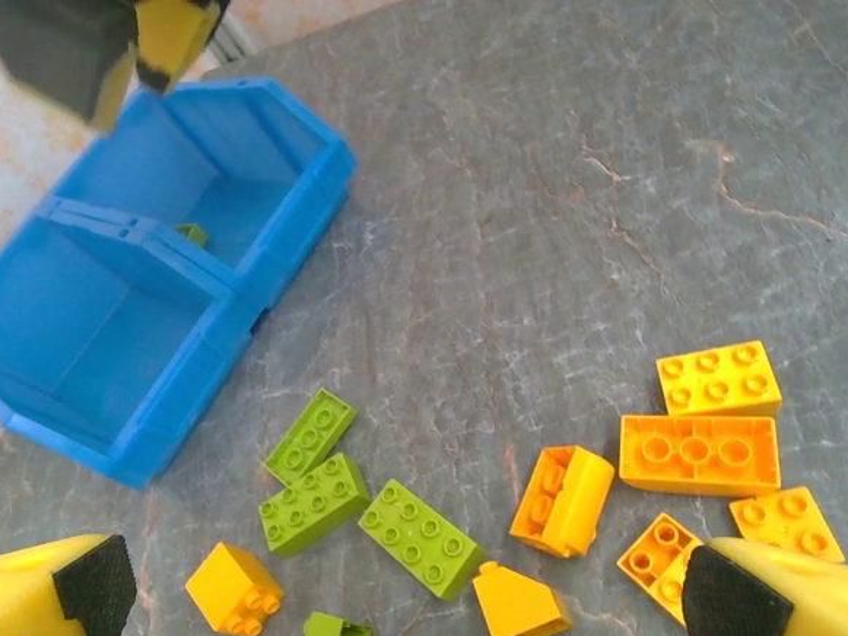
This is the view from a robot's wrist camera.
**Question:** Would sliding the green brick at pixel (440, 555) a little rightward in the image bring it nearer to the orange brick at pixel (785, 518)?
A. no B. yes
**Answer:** B

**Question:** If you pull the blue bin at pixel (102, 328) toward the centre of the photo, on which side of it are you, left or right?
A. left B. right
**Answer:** B

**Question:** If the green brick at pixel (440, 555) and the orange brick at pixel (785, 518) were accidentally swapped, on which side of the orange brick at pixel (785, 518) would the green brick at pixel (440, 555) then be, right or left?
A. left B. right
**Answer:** B

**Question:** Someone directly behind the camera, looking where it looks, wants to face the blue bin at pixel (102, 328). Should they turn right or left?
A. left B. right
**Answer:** A

